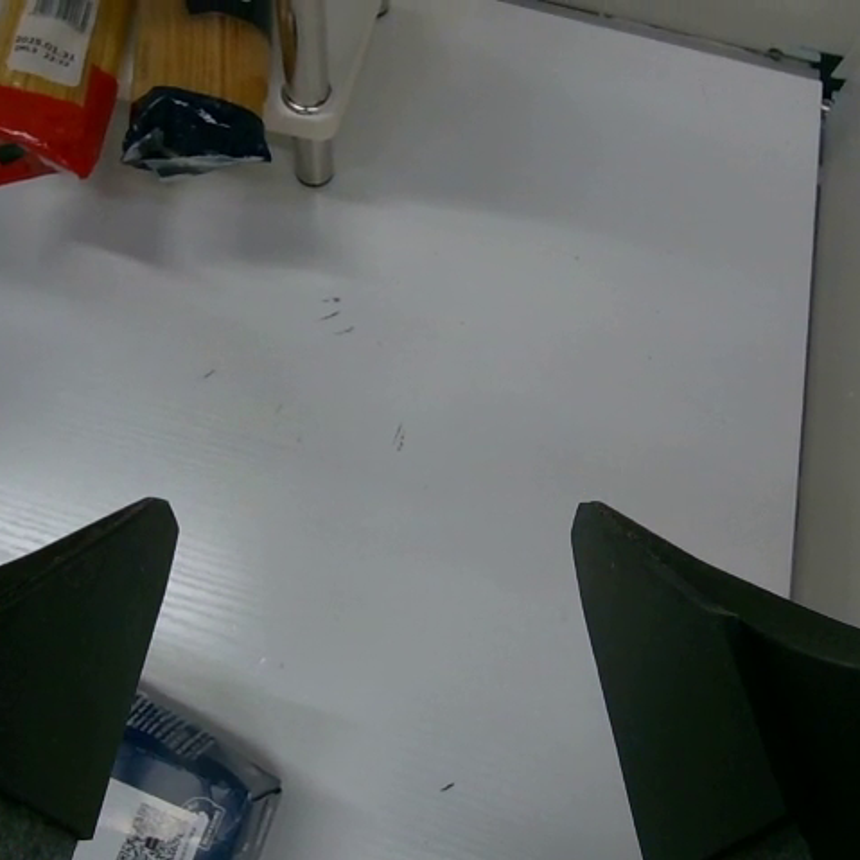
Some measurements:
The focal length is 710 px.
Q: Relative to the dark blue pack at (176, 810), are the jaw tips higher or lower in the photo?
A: Higher
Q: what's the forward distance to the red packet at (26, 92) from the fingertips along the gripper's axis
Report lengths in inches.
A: About 10.7 in
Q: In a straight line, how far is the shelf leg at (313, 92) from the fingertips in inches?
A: About 12.4 in
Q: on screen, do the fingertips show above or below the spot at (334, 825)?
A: Above
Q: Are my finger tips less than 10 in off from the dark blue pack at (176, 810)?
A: Yes
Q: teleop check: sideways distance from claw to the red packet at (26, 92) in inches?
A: 7.2 in to the left
